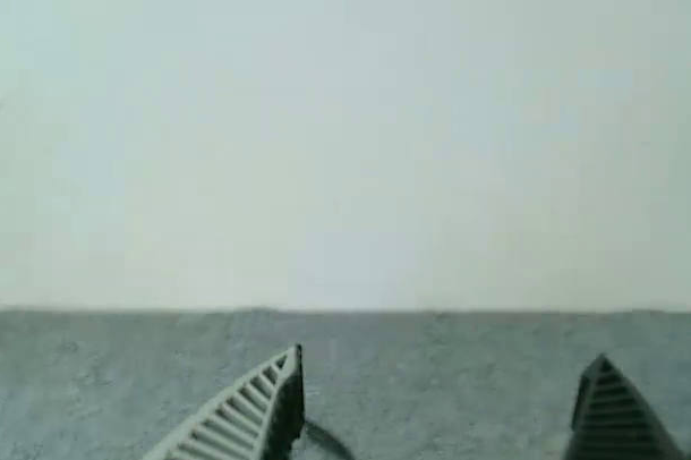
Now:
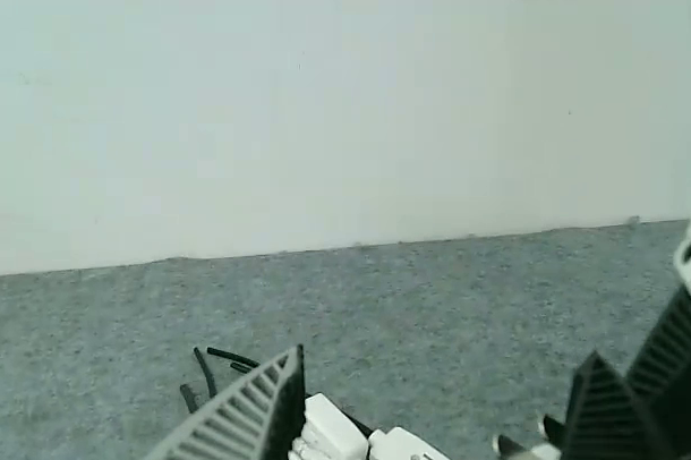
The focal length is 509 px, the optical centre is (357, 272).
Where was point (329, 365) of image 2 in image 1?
[397, 446]
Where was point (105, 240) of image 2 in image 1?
[197, 284]
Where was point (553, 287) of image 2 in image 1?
hidden
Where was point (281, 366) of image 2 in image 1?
on the gripper
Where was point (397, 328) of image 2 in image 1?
[466, 410]
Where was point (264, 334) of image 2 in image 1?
[337, 402]
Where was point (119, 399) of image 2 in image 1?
hidden
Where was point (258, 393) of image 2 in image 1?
on the gripper
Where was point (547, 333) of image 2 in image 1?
hidden
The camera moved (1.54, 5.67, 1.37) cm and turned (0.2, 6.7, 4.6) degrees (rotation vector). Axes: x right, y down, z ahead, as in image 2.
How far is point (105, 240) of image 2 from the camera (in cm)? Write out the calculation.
In image 1: (197, 284)
Lens distortion: small
Without the rotation = (197, 284) rotated by (-0.2, -6.7, -4.6) degrees = (130, 302)
Parallax in y = 302 - 240 = 62 px
Pixels from centre = 302 - 272 = 30 px
Depth = (focal length · move down - pixels from centre · move ahead) / parallax = (509 · 5.67 - 30 · 1.37) / 62 = (2886.03 - 41.1) / 62 = 2844.93 / 62 = 45.9 cm
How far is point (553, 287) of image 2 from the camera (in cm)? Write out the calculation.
In image 1: hidden, so can't triangulate
Estimated depth ≈ 39.6 cm
